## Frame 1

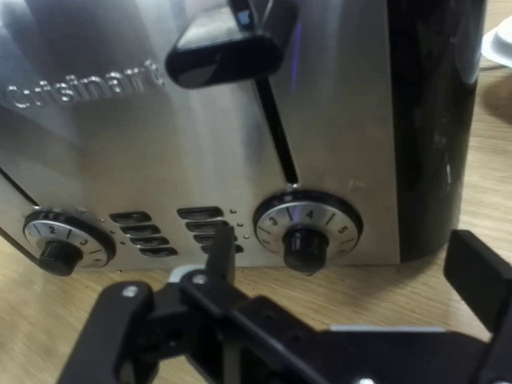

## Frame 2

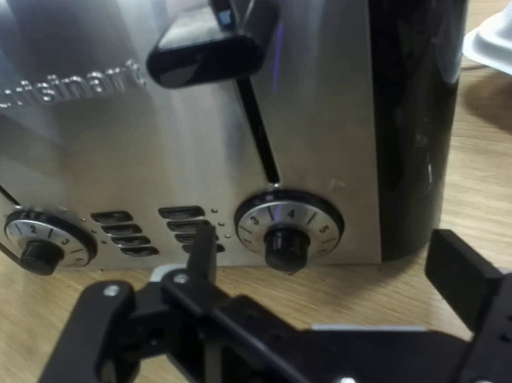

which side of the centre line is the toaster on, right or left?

Left

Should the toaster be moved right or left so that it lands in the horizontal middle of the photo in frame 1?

Right

